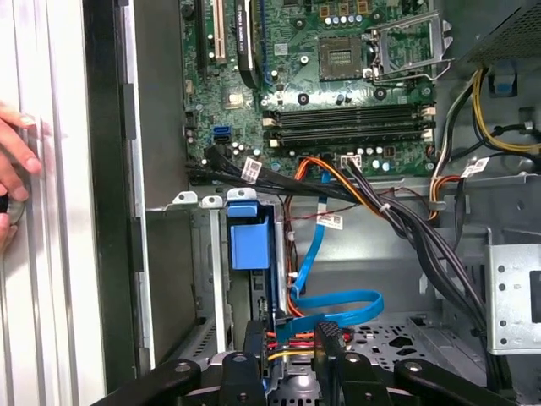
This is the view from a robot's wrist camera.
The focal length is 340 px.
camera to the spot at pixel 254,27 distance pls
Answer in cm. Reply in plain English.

Somewhere near 27.0 cm.

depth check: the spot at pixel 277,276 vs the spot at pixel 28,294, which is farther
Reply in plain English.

The spot at pixel 28,294 is further away.

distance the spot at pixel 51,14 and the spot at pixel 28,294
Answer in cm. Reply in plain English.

About 32.1 cm.

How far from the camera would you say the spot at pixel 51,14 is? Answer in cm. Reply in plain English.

About 37.5 cm.

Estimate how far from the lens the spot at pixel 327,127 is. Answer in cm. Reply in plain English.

I'd estimate 32.9 cm.

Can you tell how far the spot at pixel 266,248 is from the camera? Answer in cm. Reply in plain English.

Around 19.8 cm.

